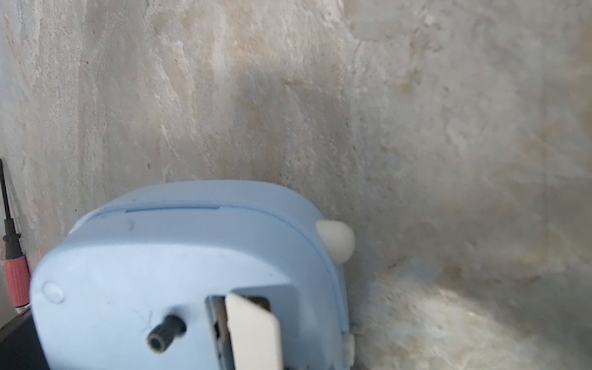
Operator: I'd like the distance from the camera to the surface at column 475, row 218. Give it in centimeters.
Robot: 10.2 centimeters.
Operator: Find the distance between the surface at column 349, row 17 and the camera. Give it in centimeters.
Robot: 11.4 centimeters.
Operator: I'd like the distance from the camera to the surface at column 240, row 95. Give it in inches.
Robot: 6.0 inches.
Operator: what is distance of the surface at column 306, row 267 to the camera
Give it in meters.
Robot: 0.095 meters.
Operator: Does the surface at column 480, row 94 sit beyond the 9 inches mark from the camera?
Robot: No.
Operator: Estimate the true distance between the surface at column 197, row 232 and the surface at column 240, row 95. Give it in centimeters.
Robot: 7.1 centimeters.
